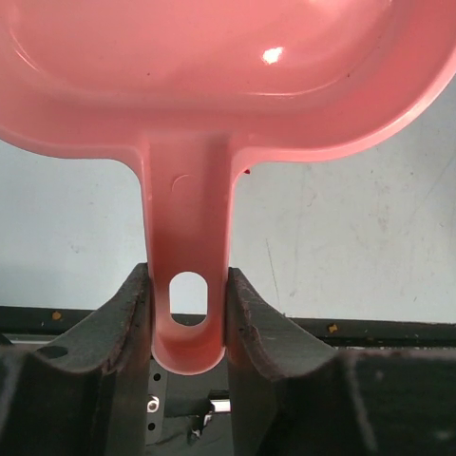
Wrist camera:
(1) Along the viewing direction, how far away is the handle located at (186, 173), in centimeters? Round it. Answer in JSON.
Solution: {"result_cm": 12}
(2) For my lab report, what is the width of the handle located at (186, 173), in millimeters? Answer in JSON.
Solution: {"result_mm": 25}
